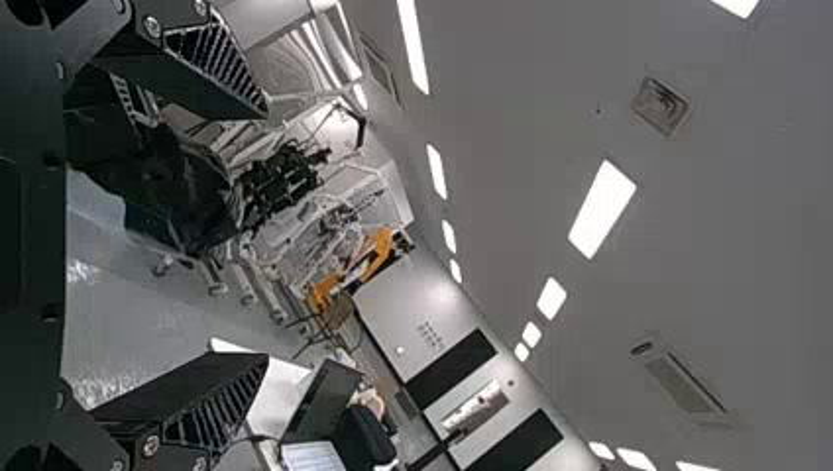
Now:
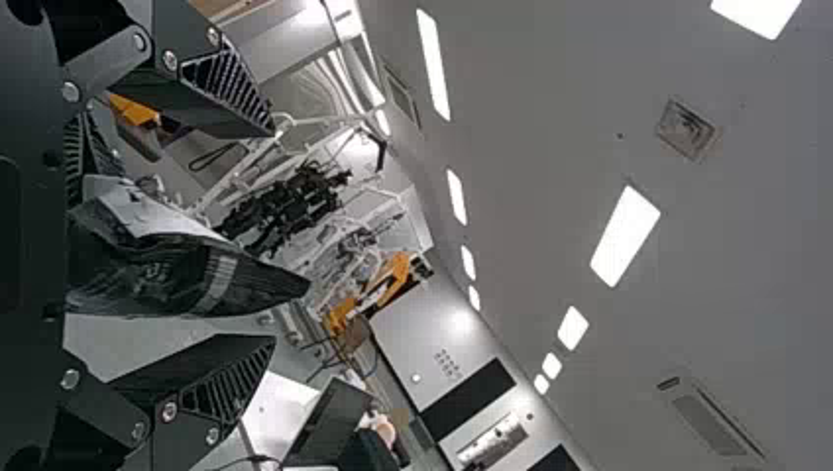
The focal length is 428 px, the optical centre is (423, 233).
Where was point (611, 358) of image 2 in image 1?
[589, 326]
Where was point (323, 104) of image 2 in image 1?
[299, 79]
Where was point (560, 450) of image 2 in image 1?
[540, 413]
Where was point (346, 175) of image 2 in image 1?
[326, 153]
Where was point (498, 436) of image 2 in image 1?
[480, 403]
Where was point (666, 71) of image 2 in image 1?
[644, 47]
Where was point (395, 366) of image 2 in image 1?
[379, 339]
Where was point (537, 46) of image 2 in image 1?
[516, 19]
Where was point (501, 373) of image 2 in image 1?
[483, 343]
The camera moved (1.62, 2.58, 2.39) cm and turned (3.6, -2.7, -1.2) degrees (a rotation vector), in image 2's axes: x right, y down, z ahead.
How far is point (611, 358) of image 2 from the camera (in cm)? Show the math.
In image 1: (589, 326)
Lens distortion: small
With the camera's turn undone = (589, 326) rotated by (-3.6, 2.7, 1.2) degrees = (613, 361)
Disparity in y = 361 - 358 = 3 px, too small to triangulate
Depth ≈ 449.3 cm
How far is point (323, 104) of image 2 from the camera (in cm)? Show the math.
In image 1: (299, 79)
Lens distortion: small
With the camera's turn undone = (299, 79) rotated by (-3.6, 2.7, 1.2) degrees = (326, 108)
Disparity in y = 108 - 104 = 4 px, too small to triangulate
Depth ≈ 606.7 cm
